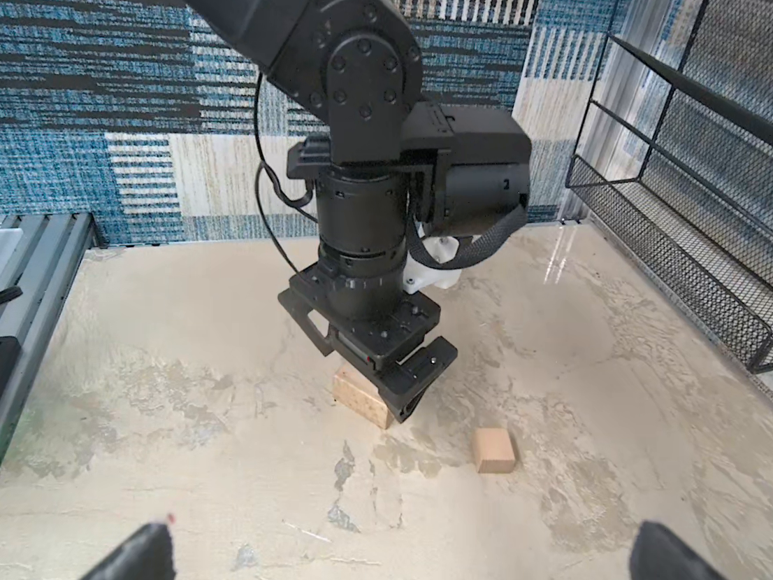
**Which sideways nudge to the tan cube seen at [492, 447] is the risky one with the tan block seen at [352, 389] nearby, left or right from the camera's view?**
left

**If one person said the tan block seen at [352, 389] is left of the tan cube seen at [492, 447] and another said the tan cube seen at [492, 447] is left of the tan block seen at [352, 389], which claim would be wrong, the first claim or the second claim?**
the second claim

